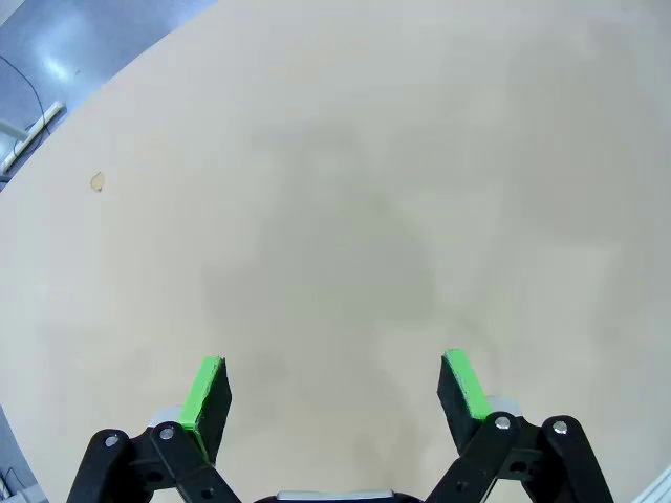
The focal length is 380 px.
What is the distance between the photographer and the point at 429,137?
26.2 centimetres

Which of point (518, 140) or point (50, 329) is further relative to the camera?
point (50, 329)

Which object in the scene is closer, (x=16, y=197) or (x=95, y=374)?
(x=95, y=374)

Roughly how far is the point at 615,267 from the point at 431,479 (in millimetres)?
210

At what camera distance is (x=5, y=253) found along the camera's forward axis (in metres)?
0.30

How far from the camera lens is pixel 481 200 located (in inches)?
9.95

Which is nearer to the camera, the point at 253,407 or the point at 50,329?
the point at 253,407

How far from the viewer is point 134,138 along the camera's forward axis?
11.42 inches

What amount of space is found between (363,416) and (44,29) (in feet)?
8.74

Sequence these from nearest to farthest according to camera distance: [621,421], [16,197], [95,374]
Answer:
[621,421]
[95,374]
[16,197]

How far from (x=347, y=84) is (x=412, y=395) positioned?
0.23 metres

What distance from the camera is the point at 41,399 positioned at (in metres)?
0.27

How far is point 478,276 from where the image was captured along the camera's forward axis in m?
0.25

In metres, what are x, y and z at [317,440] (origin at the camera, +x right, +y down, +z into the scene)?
(-0.012, 0.127, 0.245)

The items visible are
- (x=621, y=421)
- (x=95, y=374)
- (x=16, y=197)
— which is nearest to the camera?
(x=621, y=421)

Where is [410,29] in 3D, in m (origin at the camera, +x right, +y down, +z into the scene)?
(0.064, -0.192, 0.276)

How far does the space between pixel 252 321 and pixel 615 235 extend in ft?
0.93

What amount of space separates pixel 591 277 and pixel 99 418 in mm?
414

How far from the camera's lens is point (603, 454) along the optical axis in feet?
0.71

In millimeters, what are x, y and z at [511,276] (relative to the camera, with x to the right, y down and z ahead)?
(123, 13, 244)

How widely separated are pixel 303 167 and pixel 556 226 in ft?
0.62

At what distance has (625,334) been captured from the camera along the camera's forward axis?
22.8cm

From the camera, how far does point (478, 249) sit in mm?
249
